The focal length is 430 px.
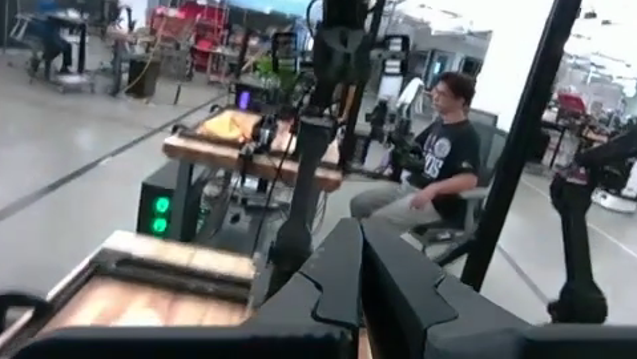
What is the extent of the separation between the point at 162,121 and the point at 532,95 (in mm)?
4789

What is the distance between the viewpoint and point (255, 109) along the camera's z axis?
2.611 metres

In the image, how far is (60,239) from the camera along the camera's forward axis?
241.1cm

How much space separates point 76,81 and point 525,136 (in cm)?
548.7

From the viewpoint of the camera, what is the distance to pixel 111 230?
2622 mm

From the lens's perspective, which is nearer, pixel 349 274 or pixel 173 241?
pixel 349 274

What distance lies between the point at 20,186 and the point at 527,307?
3.422 m

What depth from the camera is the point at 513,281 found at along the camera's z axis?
10.387 feet

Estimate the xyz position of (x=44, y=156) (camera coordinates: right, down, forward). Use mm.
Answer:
(-2128, -182, 3366)

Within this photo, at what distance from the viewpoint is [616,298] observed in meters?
3.277

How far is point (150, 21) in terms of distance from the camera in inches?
193.88

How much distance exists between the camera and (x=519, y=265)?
135.07 inches

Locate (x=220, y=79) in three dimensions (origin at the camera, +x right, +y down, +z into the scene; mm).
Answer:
(-1169, -1198, 5123)

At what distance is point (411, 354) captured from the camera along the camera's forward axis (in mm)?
66

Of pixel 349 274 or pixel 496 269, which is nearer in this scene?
pixel 349 274

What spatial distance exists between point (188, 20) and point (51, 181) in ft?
8.704

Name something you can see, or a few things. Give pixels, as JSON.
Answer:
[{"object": "seated person", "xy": [443, 156]}]

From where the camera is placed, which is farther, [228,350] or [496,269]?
[496,269]
